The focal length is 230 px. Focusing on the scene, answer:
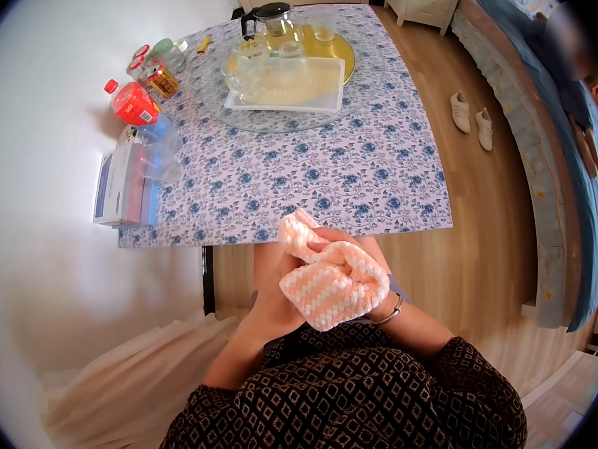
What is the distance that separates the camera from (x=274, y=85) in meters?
0.45

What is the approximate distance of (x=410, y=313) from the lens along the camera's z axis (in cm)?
27.0

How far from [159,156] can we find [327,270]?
1.607 ft

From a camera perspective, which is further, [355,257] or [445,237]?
[445,237]

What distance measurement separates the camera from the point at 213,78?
50.8 centimetres

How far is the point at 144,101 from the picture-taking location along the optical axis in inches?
14.60

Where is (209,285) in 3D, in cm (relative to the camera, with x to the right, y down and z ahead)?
(-42.5, 29.1, 100.4)

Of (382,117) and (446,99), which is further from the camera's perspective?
(446,99)

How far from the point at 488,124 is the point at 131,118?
170.7 centimetres

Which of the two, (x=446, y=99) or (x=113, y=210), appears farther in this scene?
(x=446, y=99)

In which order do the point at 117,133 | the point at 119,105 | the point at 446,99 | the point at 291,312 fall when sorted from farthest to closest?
the point at 446,99 → the point at 117,133 → the point at 119,105 → the point at 291,312

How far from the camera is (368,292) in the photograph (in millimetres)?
192

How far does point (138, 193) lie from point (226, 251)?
0.64 metres

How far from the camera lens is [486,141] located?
0.95 m

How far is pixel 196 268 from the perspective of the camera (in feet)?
2.98

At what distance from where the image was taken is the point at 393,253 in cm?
94.7

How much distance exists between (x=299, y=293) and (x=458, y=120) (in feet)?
4.51

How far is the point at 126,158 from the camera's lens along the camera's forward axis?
1.320 feet

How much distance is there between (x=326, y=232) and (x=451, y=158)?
114.2cm

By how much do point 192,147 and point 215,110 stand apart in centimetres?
10.8

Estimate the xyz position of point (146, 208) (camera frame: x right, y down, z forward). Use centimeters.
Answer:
(-36.3, -4.0, 45.9)

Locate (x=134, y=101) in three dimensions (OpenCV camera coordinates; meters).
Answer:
(-0.350, -0.268, 0.345)

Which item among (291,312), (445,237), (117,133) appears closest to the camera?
(291,312)
